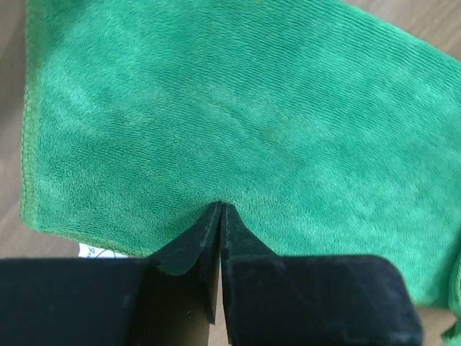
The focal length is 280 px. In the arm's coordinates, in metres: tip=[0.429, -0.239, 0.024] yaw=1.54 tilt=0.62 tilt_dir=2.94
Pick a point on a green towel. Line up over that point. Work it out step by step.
Green towel: pixel (305, 113)
Spot straight below the gripper: (221, 207)
Error right in the picture ≈ 0.042 m
Error up in the picture ≈ 0.048 m
Picture right, in the arm's axes = (cos(yaw), sin(yaw)) = (cos(1.54), sin(1.54)) = (0.031, 1.000)
Picture up, in the arm's axes = (-sin(yaw), cos(yaw)) = (-1.000, 0.031)
Move = error right × picture right + error up × picture up = 0.042 × (0.031, 1.000) + 0.048 × (-1.000, 0.031) = (-0.047, 0.043) m
Target = tip + move = (0.429, -0.239) + (-0.047, 0.043) = (0.382, -0.196) m
Distance to move = √((-0.047)² + 0.043²) = 0.064 m
Already lined up (within 0.02 m)? 0.064 ≥ 0.02, so no
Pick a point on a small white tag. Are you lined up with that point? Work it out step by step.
Small white tag: pixel (87, 251)
Spot straight below the gripper: (221, 207)
Error right in the picture ≈ -0.072 m
Error up in the picture ≈ -0.024 m
Picture right, in the arm's axes = (cos(yaw), sin(yaw)) = (cos(1.54), sin(1.54)) = (0.031, 1.000)
Picture up, in the arm's axes = (-sin(yaw), cos(yaw)) = (-1.000, 0.031)
Move = error right × picture right + error up × picture up = -0.072 × (0.031, 1.000) + (-0.024) × (-1.000, 0.031) = (0.022, -0.073) m
Target = tip + move = (0.429, -0.239) + (0.022, -0.073) = (0.451, -0.312) m
Distance to move = √(0.022² + (-0.073)²) = 0.076 m
Lined up (within 0.02 m)? 0.076 ≥ 0.02, so no
